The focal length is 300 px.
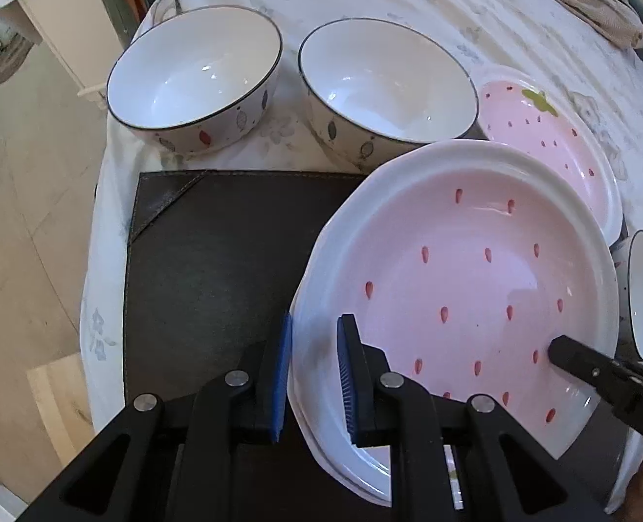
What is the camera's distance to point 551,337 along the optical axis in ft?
0.470

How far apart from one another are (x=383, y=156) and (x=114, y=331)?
0.188 m

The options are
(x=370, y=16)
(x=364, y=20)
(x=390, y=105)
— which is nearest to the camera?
(x=364, y=20)

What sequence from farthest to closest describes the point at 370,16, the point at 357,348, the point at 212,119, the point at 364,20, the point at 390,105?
1. the point at 370,16
2. the point at 390,105
3. the point at 364,20
4. the point at 212,119
5. the point at 357,348

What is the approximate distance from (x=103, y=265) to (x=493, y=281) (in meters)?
0.241

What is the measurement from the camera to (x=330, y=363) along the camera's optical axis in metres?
0.118

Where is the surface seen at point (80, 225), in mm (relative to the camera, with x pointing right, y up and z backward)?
(-624, 84, -595)

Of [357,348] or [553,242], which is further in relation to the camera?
[553,242]

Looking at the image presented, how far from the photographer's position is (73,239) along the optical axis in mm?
587

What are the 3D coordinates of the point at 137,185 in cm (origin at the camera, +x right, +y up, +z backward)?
(-11.9, 4.8, -16.4)

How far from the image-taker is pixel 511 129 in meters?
0.214

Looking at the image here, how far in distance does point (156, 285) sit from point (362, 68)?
20.4 centimetres

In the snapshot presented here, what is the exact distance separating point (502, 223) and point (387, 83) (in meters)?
0.136

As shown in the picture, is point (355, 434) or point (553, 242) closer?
point (355, 434)

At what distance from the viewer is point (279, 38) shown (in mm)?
138

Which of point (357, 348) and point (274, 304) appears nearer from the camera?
point (357, 348)

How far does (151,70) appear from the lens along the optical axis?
149mm

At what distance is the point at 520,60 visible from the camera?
0.773 feet

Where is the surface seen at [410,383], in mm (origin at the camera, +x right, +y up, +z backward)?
(25, -34, -76)

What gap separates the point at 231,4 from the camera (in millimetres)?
196

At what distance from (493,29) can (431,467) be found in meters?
0.420

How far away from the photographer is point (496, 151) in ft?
0.435

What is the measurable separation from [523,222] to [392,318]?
0.099 meters
